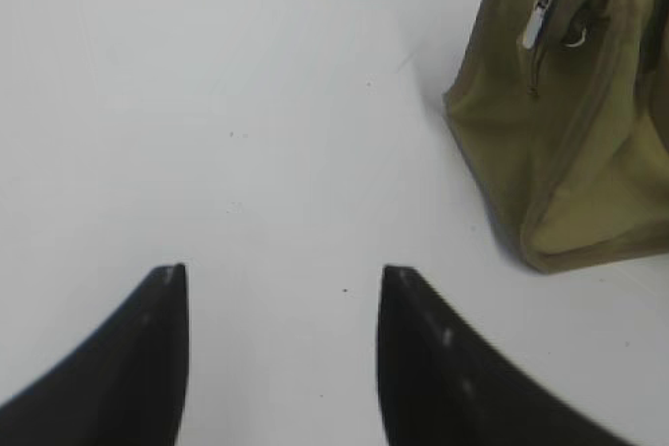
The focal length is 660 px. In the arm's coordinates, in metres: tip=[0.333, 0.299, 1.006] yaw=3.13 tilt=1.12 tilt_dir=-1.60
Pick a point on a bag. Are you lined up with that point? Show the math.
Bag: at (593, 119)
Going straight down, the gripper lands: below the image
Error right in the image ≈ 0.164 m
Error up in the image ≈ 0.179 m
Image right, in the arm's axes = (cos(yaw), sin(yaw)) = (cos(3.13), sin(3.13)) = (-1.000, 0.012)
Image up, in the arm's axes = (-sin(yaw), cos(yaw)) = (-0.012, -1.000)
Move = error right * image right + error up * image up = 0.164 * (-1.000, 0.012) + 0.179 * (-0.012, -1.000) = (-0.166, -0.177) m
New position = tip + move = (0.333, 0.299) + (-0.166, -0.177) = (0.167, 0.122) m
Distance to move = sqrt((-0.166)^2 + (-0.177)^2) = 0.243 m
Lined up (within 0.02 m)? 0.243 >= 0.02, so no
